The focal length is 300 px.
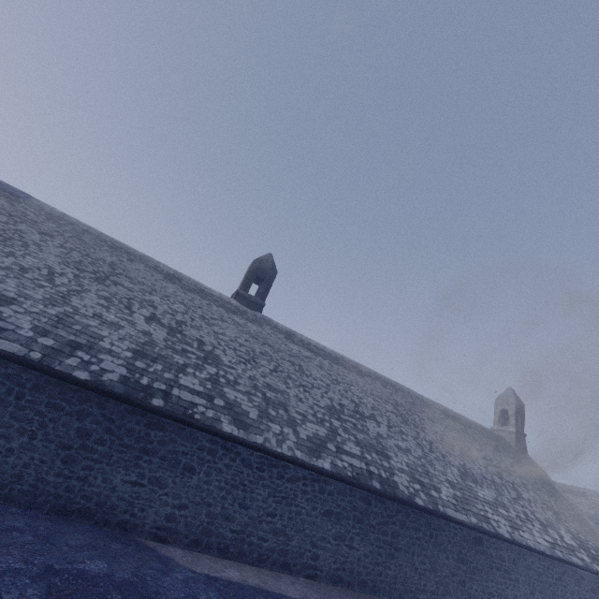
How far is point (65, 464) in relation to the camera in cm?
729

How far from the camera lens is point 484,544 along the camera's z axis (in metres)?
11.9

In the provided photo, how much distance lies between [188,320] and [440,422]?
16.2 meters

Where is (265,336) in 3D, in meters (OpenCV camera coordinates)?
(-1.82, 1.97, 15.93)

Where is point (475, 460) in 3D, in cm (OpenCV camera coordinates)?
(984, 900, 1670)

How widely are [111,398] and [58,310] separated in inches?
141

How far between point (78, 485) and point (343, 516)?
7752mm

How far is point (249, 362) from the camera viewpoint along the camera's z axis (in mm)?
12789

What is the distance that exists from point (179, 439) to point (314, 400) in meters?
6.20

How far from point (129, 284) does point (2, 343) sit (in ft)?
18.5

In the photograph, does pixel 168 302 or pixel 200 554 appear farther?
pixel 168 302

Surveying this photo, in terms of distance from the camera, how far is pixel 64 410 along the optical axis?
755 cm

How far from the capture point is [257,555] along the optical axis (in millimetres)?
8500

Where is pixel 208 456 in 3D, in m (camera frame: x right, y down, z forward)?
(-2.63, 4.52, 8.63)

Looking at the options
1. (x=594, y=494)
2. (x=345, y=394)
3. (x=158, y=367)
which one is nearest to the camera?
(x=158, y=367)

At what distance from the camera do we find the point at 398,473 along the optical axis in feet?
38.9

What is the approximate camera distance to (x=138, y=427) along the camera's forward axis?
8.10 meters

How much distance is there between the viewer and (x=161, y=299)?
42.9ft

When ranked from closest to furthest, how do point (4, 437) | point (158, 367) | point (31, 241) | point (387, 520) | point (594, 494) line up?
point (4, 437), point (158, 367), point (387, 520), point (31, 241), point (594, 494)

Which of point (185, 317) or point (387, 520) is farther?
point (185, 317)

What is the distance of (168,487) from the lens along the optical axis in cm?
805

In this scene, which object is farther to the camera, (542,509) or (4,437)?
(542,509)

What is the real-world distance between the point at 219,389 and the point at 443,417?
16.1 m
